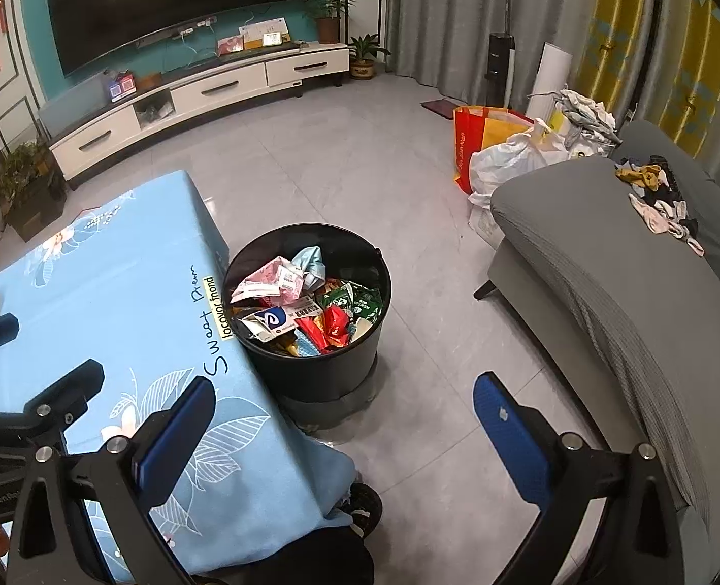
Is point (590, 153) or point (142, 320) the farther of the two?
point (590, 153)

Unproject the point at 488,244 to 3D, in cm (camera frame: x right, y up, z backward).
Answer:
(45.9, 17.1, -104.4)

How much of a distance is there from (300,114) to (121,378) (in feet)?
5.819

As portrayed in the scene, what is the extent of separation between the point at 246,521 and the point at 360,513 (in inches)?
14.24

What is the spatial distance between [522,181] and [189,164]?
4.891 ft

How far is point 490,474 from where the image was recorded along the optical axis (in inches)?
24.51

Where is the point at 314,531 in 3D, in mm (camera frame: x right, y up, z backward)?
(-46, -255, -260)

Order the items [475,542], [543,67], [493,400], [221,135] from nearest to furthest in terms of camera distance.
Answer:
1. [493,400]
2. [475,542]
3. [543,67]
4. [221,135]

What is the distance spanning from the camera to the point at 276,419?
1.018ft

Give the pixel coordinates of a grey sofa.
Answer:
(631, 273)

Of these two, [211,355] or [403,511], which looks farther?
[403,511]

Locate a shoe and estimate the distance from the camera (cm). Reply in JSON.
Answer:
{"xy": [363, 509], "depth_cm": 52.4}

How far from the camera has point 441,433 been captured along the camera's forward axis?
0.688m

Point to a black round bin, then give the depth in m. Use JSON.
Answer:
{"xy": [346, 369], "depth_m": 0.391}

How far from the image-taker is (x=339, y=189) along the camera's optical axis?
1191 millimetres

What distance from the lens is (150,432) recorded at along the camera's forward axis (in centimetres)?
6.7

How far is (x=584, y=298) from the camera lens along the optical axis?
0.477 metres

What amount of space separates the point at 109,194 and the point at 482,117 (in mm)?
1837

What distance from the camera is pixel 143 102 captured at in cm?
125.5

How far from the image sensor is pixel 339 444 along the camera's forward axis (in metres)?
0.671
